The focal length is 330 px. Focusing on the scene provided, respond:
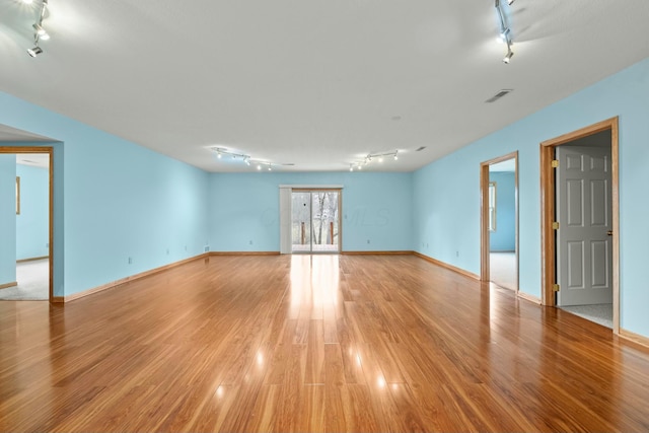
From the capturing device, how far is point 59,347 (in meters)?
2.81

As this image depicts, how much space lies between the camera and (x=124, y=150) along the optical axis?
18.4 feet

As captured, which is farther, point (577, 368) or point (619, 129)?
point (619, 129)

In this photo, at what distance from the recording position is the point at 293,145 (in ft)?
20.1

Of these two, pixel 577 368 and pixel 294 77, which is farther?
pixel 294 77

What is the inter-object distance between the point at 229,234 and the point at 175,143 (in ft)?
13.9

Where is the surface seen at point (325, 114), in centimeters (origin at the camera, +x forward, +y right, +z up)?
(426, 1, 133)

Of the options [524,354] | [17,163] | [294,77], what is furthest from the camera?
[17,163]

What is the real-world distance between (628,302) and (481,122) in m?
2.78

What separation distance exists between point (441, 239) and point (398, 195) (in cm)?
258

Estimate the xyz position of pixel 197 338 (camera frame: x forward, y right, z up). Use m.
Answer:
(3.01, -1.17, -1.12)

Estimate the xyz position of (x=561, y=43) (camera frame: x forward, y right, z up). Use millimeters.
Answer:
(2533, 1831, 1341)

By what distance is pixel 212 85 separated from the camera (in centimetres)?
333

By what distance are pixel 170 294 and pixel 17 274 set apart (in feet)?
13.4

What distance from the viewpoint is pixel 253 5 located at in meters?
2.08

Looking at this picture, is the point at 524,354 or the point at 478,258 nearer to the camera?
the point at 524,354

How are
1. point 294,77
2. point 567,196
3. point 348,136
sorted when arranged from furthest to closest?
1. point 348,136
2. point 567,196
3. point 294,77

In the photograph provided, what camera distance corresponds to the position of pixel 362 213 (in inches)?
386

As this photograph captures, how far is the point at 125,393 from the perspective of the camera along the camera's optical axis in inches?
81.2

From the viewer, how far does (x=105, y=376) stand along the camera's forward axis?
228cm

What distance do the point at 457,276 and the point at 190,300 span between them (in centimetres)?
466

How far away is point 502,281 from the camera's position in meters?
5.73

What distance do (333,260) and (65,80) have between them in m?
6.47
